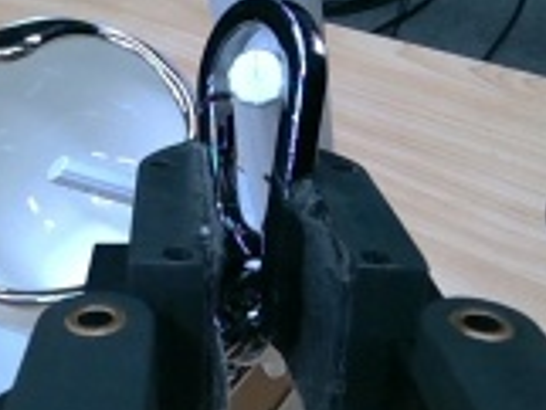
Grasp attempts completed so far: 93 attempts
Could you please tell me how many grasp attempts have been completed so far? 93 attempts
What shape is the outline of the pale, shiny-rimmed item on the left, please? Its outline is round, though part of it is out of view.
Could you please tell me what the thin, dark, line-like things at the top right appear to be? They appear to be cables.
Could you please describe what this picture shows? A dark gripper is around a shiny, rounded metallic object above a light wood-grain surface, with a pale item with a shiny rim to the left and some dark cables in the background.
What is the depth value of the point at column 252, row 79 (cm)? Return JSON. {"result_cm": 10.6}
